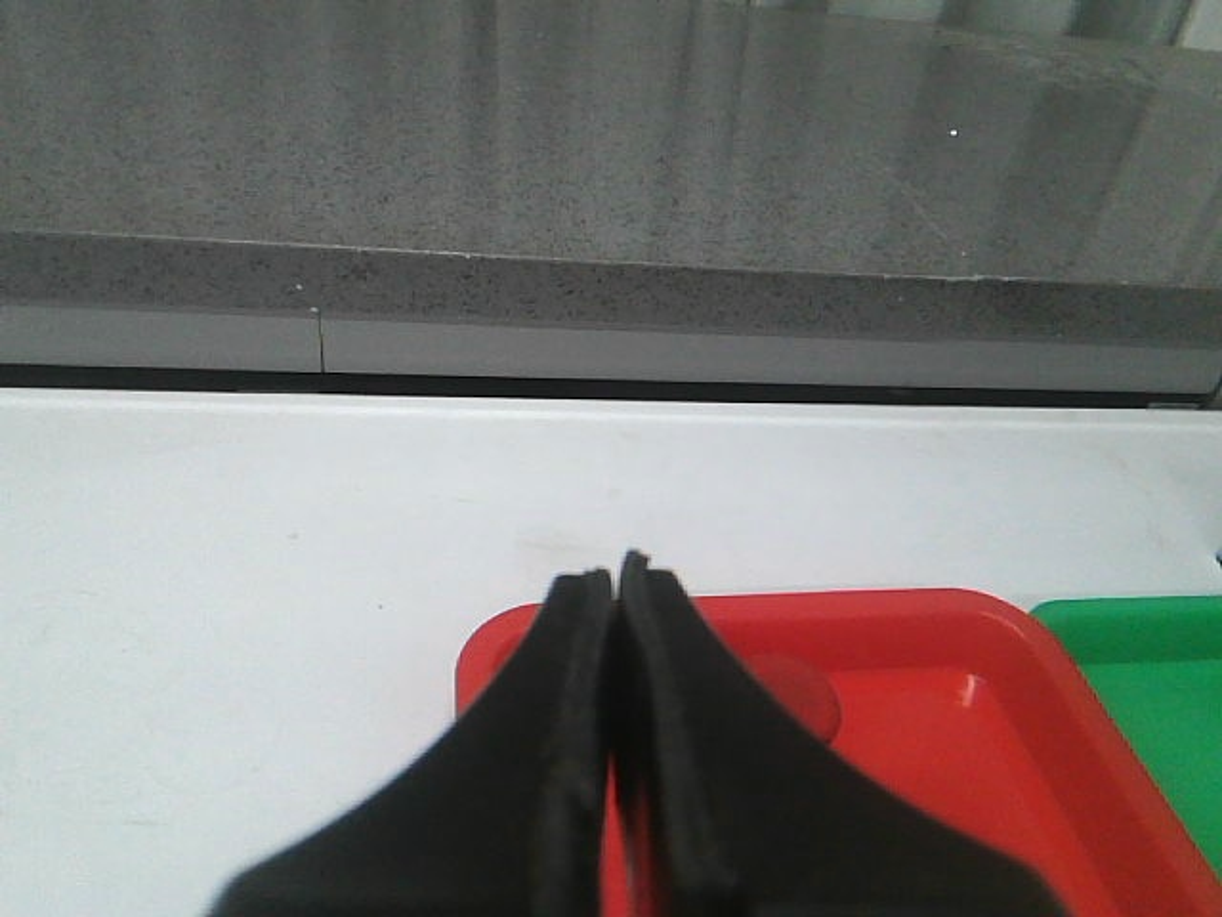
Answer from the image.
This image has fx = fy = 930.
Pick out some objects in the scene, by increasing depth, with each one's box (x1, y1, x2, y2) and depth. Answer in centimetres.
- red plastic tray: [456, 590, 1222, 917]; 41.9 cm
- green plastic tray: [1035, 596, 1222, 877]; 44.7 cm

